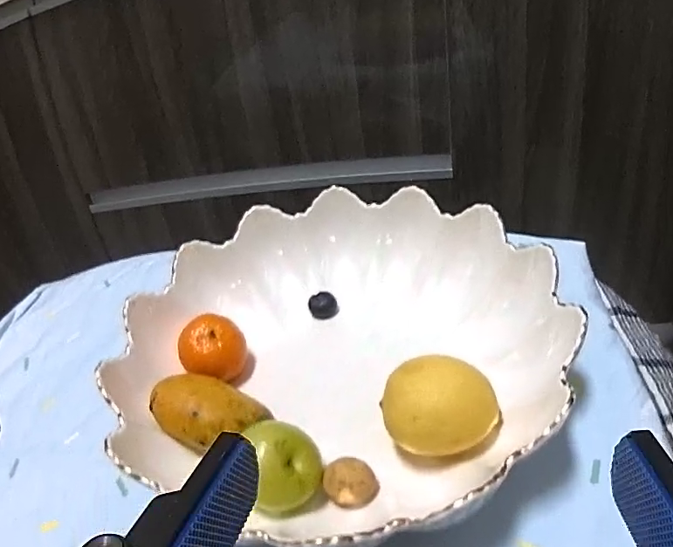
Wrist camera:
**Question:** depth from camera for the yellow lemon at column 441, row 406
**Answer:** roughly 0.258 m

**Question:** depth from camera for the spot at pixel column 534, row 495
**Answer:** roughly 0.254 m

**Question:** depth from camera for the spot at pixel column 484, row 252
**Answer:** roughly 0.355 m

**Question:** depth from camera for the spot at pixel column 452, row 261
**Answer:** roughly 0.373 m

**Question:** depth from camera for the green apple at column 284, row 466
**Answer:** roughly 0.253 m

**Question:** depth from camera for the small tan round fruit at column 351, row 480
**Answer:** roughly 0.260 m

